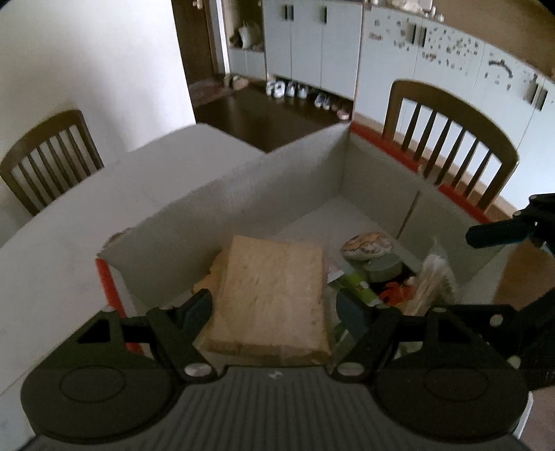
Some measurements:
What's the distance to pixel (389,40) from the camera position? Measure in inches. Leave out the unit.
48.2
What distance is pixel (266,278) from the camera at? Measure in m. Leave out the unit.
0.189
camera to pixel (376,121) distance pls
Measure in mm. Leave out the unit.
1754
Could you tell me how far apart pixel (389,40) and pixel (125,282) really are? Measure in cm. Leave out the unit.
186.9
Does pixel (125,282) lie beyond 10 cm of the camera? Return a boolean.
true
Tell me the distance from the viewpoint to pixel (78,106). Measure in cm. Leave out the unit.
75.4
